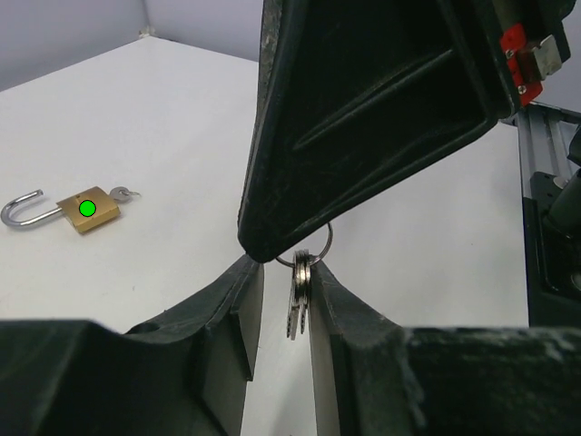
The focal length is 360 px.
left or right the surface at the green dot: left
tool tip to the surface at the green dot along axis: 12.9 cm
